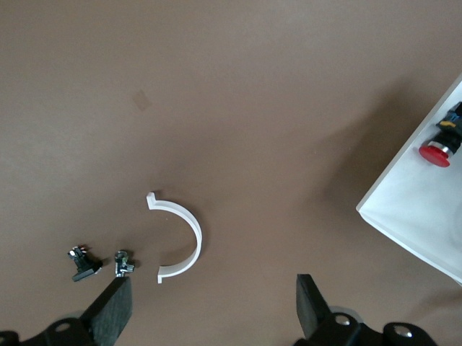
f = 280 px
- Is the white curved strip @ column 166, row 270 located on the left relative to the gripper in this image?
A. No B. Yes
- B. Yes
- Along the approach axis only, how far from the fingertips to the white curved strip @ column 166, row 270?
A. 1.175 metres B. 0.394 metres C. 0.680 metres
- B. 0.394 metres
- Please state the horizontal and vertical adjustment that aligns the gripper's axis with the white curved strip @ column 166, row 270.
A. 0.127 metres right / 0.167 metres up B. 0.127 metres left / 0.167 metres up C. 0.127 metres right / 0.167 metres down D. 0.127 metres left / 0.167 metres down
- D. 0.127 metres left / 0.167 metres down
